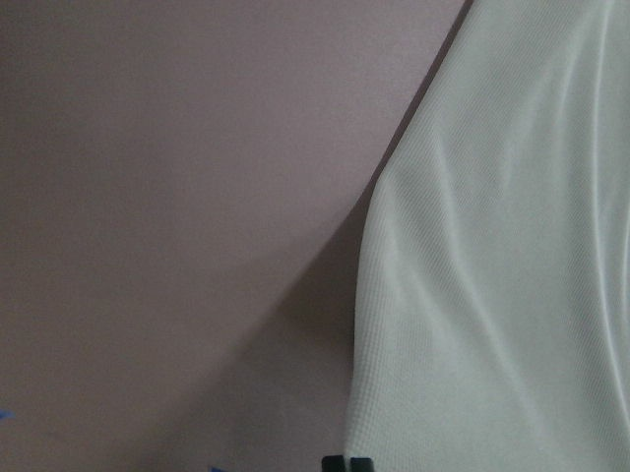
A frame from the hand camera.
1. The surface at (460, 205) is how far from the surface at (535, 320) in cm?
The Euclidean distance from the surface at (535, 320) to the surface at (460, 205) measures 11.1 cm.
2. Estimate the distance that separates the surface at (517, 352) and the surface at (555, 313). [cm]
The surface at (517, 352) and the surface at (555, 313) sit about 4.7 cm from each other.
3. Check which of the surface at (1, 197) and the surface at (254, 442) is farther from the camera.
Ranking the surface at (1, 197) and the surface at (254, 442) by depth, the farther comes out as the surface at (254, 442).
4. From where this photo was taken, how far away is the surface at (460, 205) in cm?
The depth of the surface at (460, 205) is 30.0 cm.
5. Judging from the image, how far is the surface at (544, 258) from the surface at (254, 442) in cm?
The real-world distance between the surface at (544, 258) and the surface at (254, 442) is approximately 24.1 cm.
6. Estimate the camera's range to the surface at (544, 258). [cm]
In camera coordinates, the surface at (544, 258) has a depth of 33.7 cm.
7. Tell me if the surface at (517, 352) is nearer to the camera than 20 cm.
no
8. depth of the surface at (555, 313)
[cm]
From where the picture was taken, the surface at (555, 313) is about 34.5 cm away.
